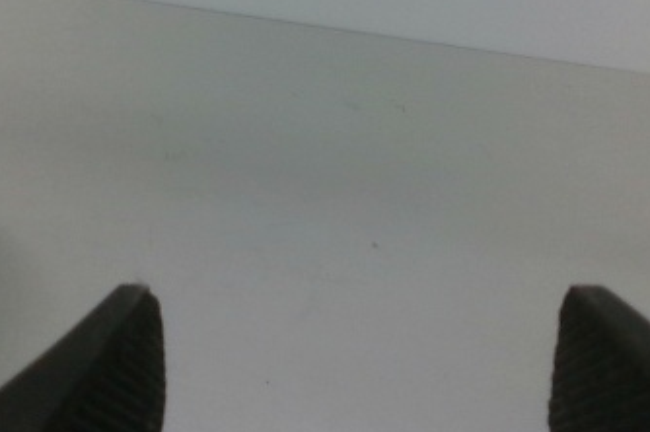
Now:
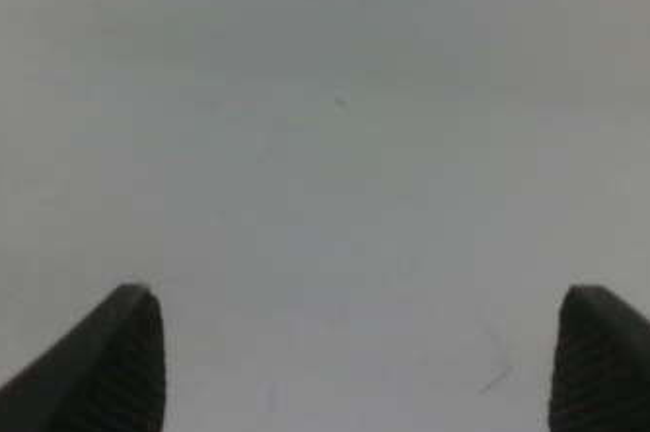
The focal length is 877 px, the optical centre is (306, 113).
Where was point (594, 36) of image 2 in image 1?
[615, 167]
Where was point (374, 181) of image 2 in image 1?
[402, 352]
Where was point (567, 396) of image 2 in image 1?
on the gripper
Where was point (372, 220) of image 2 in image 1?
[398, 398]
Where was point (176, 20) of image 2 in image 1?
[228, 151]
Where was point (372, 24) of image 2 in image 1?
[407, 154]
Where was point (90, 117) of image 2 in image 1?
[153, 273]
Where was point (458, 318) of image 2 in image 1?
out of view
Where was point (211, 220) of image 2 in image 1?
[257, 396]
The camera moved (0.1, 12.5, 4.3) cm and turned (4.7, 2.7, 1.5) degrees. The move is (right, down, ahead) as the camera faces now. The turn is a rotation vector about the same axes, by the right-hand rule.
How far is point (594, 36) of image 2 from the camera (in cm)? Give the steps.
Match in image 1: (615, 167)
Lens distortion: small
Without the rotation = (615, 167) rotated by (-4.7, -2.7, -1.5) degrees = (574, 231)
Parallax in y = 231 - 36 = 195 px
Pixels from centre = 231 - 113 = 118 px
Depth = (focal length × move down - pixels from centre × move ahead) / parallax = (877 × 12.5 - 118 × 4.3) / 195 = (10962.5 - 507.4) / 195 = 10455.1 / 195 = 53.6 cm
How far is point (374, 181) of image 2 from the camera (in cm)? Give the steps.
Match in image 1: (402, 352)
Lens distortion: small
Without the rotation = (402, 352) rotated by (-4.7, -2.7, -1.5) degrees = (370, 428)
Parallax in y = 428 - 181 = 247 px
Pixels from centre = 428 - 113 = 315 px
Depth = (focal length × move down - pixels from centre × move ahead) / parallax = (877 × 12.5 - 315 × 4.3) / 247 = (10962.5 - 1354.5) / 247 = 9608 / 247 = 38.9 cm
